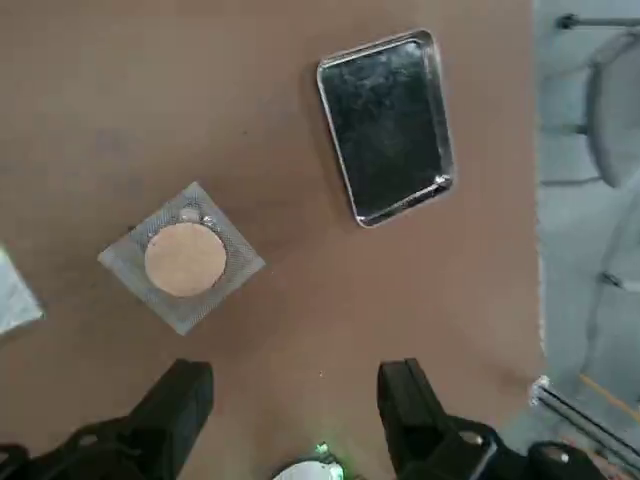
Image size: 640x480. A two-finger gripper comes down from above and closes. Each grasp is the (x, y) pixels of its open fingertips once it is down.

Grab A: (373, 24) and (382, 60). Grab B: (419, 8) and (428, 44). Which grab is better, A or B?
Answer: A

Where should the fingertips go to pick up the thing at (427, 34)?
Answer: [[425, 113], [450, 103]]

